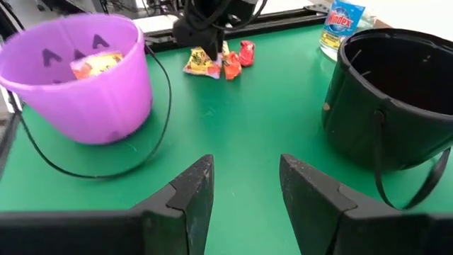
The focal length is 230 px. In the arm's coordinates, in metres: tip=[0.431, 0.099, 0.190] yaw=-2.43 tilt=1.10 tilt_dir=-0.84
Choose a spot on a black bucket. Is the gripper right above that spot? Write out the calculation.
Black bucket: at (387, 112)
Spot straight below the gripper: below the picture
Offset right in the picture ≈ 0.152 m
Offset up in the picture ≈ 0.107 m
Picture right, in the arm's axes = (cos(yaw), sin(yaw)) = (cos(-2.43), sin(-2.43)) = (-0.757, -0.653)
Picture up, in the arm's axes = (-sin(yaw), cos(yaw)) = (0.653, -0.757)
Move = offset right · picture right + offset up · picture up = 0.152 · (-0.757, -0.653) + 0.107 · (0.653, -0.757) = (-0.045, -0.180) m
Target = tip + move = (0.431, 0.099) + (-0.045, -0.180) = (0.386, -0.081) m
Distance to move = √((-0.045)² + (-0.180)²) = 0.186 m
Lined up (within 0.02 m)? 0.186 ≥ 0.02, so no
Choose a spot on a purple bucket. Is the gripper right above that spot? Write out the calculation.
Purple bucket: at (96, 107)
Spot straight below the gripper: below the picture
Offset right in the picture ≈ -0.169 m
Offset up in the picture ≈ 0.142 m
Picture right, in the arm's axes = (cos(yaw), sin(yaw)) = (cos(-2.43), sin(-2.43)) = (-0.757, -0.653)
Picture up, in the arm's axes = (-sin(yaw), cos(yaw)) = (0.653, -0.757)
Move = offset right · picture right + offset up · picture up = -0.169 · (-0.757, -0.653) + 0.142 · (0.653, -0.757) = (0.221, 0.003) m
Target = tip + move = (0.431, 0.099) + (0.221, 0.003) = (0.652, 0.102) m
Distance to move = √(0.221² + 0.003²) = 0.221 m
Lined up (within 0.02 m)? 0.221 ≥ 0.02, so no
